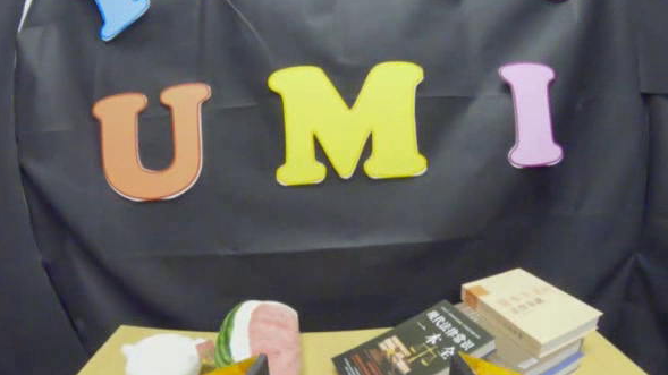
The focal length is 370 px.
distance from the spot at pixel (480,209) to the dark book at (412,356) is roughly 45 centimeters
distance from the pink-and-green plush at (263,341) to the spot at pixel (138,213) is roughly 53 centimeters
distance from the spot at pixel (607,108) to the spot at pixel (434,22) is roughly 56 centimeters
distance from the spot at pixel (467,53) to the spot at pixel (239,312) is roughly 83 centimeters
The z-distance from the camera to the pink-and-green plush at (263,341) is 57 centimeters.
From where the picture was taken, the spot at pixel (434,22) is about 78 centimeters away.
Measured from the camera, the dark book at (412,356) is 56 centimeters away.
